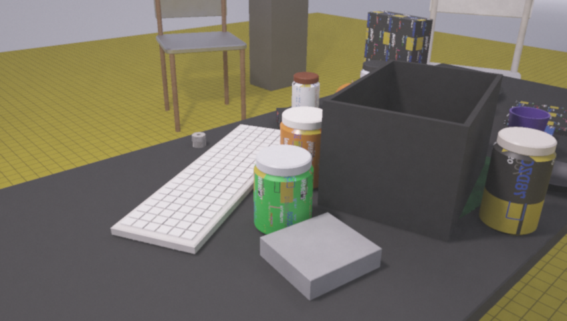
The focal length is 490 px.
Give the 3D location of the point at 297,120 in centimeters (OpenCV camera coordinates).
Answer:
(2.2, -6.2, 75.8)

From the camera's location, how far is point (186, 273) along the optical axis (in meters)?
0.609

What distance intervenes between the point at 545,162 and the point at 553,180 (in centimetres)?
23.9

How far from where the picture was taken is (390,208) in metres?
0.701

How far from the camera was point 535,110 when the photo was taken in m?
0.931

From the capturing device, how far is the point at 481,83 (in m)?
0.858

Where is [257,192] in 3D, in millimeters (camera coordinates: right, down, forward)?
(-35, 44, 667)

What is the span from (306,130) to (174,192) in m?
0.227

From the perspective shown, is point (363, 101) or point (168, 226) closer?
point (168, 226)

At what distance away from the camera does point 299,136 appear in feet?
2.500

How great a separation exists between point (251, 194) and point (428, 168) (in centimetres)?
28.8

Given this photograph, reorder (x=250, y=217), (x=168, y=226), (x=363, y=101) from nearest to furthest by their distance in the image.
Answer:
(x=168, y=226), (x=250, y=217), (x=363, y=101)

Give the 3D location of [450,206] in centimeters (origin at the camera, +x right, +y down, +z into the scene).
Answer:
(22.3, 6.2, 65.5)

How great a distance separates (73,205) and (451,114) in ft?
2.193

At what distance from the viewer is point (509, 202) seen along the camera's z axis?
2.212ft

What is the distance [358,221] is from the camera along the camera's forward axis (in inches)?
28.51

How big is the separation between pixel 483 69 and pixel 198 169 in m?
1.785

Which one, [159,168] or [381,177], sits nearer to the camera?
[381,177]

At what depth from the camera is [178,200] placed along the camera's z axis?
737 mm

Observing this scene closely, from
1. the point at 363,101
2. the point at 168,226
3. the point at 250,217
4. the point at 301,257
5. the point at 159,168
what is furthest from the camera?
the point at 159,168

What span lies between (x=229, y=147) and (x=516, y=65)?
171.2 centimetres

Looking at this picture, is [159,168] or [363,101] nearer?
[363,101]

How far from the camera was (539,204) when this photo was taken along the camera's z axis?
0.675 metres
